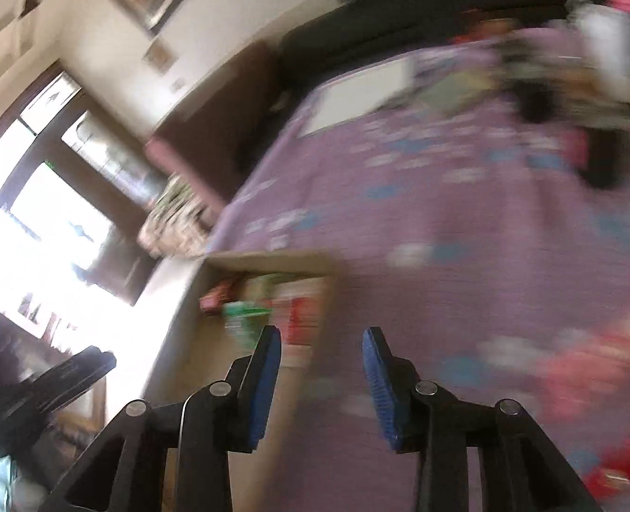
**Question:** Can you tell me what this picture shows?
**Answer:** A robot gripper is held over a table with a patterned purple cloth and an open box holding a few small items, in a room with bright windows.

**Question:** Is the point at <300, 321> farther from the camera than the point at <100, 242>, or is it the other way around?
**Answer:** My answer is the point at <100, 242>.

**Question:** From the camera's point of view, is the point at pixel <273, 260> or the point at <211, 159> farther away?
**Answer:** The point at <211, 159> is deeper.

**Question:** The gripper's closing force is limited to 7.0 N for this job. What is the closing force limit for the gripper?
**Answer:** The gripper's closing force is limited to 7.0 N.

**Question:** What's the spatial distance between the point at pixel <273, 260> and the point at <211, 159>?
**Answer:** It's about 117.4 cm.

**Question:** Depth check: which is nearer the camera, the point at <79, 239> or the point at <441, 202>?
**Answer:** The point at <441, 202>, by the look of it.

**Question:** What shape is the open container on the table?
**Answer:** Rectangular

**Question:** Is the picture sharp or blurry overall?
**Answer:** Mostly blurry, with the gripper sharper

